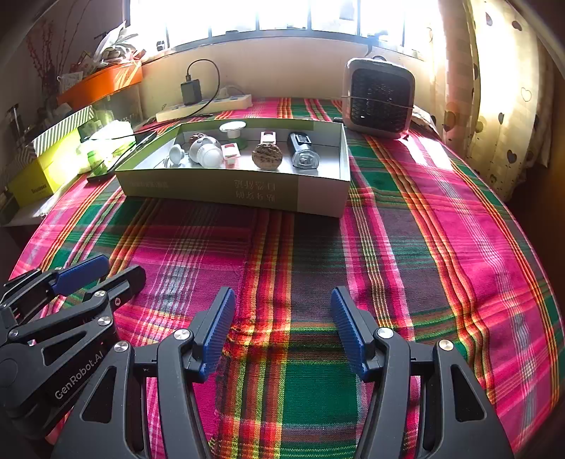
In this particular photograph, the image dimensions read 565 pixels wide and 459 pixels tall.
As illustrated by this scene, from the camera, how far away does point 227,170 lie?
15.8 centimetres

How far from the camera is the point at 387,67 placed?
22.4 centimetres

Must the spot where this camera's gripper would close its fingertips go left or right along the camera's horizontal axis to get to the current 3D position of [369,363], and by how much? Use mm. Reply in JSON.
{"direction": "right", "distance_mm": 31}

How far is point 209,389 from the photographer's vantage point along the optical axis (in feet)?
0.288

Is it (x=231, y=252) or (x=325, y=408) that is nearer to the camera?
(x=325, y=408)

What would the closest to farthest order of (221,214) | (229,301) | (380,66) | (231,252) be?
(229,301), (231,252), (221,214), (380,66)

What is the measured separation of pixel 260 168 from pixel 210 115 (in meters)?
0.309

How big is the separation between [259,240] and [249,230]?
0.044ft

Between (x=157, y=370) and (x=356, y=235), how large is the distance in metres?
0.152

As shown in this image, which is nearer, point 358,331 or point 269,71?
point 358,331

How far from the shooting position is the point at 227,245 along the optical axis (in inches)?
6.11

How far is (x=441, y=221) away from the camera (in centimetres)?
17.0

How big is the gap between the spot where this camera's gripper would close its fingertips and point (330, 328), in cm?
3.5

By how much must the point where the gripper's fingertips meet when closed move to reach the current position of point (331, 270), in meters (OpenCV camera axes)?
(0.032, -0.014, 0.010)

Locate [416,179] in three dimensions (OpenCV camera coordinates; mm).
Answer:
(164, -70, 221)

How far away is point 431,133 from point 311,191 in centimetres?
44.2

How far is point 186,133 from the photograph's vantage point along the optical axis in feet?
0.946

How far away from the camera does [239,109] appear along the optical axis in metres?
0.437

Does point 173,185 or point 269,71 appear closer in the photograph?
point 173,185

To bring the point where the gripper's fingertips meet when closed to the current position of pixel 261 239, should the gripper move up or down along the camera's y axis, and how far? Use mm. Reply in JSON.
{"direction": "up", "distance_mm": 34}

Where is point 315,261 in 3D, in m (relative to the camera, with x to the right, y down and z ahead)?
(0.023, 0.016, 0.145)

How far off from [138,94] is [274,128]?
56.2cm

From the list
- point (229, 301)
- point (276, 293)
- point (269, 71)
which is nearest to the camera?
point (229, 301)

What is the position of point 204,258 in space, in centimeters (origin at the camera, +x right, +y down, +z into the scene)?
(-5.4, 1.5, 14.8)

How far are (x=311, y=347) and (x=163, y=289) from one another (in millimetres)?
102

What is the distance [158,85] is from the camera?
0.474 meters

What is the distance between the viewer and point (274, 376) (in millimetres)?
94
